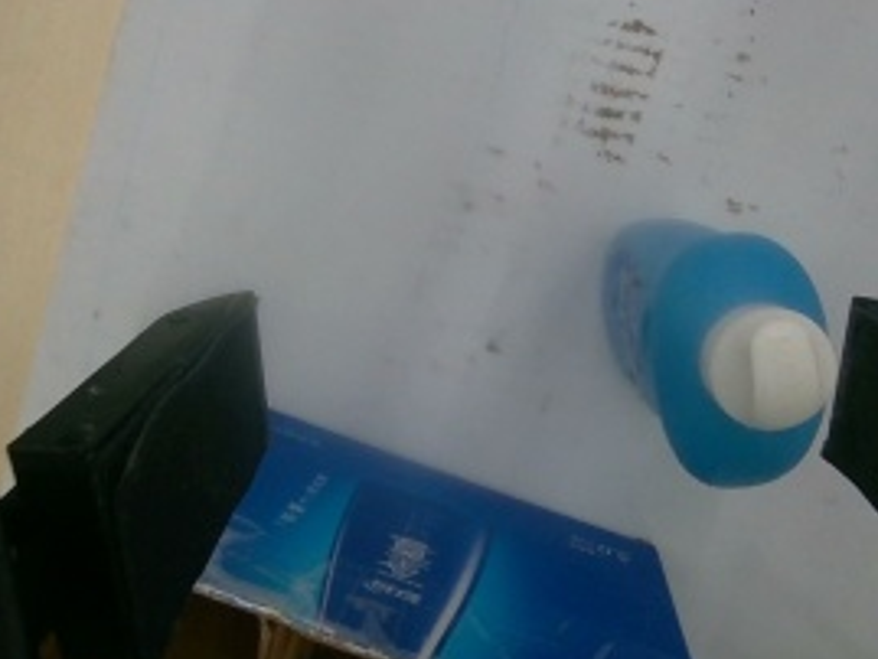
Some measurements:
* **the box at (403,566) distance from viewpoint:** 28.1 centimetres
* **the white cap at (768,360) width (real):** 3.2 centimetres
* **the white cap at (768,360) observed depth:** 17.9 centimetres
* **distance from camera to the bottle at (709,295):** 20.4 centimetres
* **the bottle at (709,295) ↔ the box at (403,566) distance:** 16.4 centimetres
